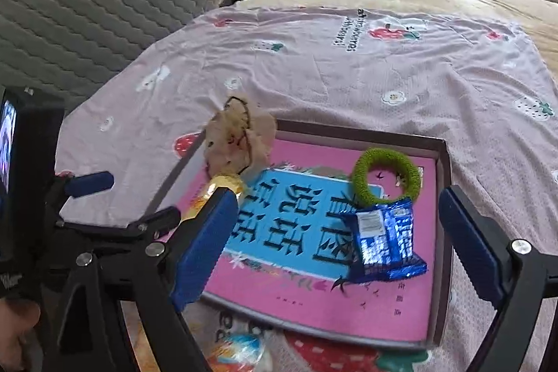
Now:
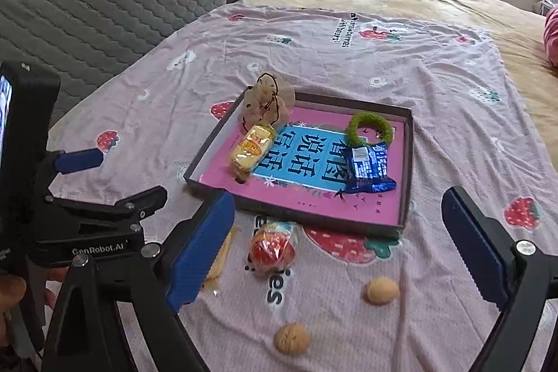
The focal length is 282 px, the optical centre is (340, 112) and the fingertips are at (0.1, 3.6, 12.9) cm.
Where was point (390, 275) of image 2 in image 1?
out of view
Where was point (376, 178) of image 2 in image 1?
[395, 262]
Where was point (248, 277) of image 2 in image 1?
out of view
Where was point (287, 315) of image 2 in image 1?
out of view
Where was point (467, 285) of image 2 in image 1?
out of view
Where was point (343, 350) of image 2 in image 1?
out of view
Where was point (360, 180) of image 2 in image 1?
[371, 266]
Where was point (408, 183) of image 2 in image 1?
[445, 264]
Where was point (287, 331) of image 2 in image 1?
out of view
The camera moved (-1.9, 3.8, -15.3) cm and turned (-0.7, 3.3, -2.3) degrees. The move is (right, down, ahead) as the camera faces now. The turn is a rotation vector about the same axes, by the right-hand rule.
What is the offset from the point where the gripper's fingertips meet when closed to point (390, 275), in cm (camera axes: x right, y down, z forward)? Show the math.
Same point in image 1: out of view, so can't triangulate
Estimated depth ≈ 27.5 cm
Right of the camera ≈ 5.7 cm
Down from the camera ≈ 18.4 cm
From the fingertips = (right, down, depth) - fingertips = (5.7, 18.4, 27.5) - (0.1, 3.6, 12.9) = (5.6, 14.8, 14.6) cm
Between the fingers? no
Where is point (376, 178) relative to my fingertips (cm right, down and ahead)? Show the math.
Same point in image 1: (395, 262)
Lens distortion: too large to triangulate
Estimated depth ≈ 36.6 cm
Right of the camera ≈ 4.8 cm
Down from the camera ≈ 8.8 cm
From the fingertips = (right, down, depth) - fingertips = (4.8, 8.8, 36.6) - (0.1, 3.6, 12.9) = (4.7, 5.2, 23.7) cm
Between the fingers? no
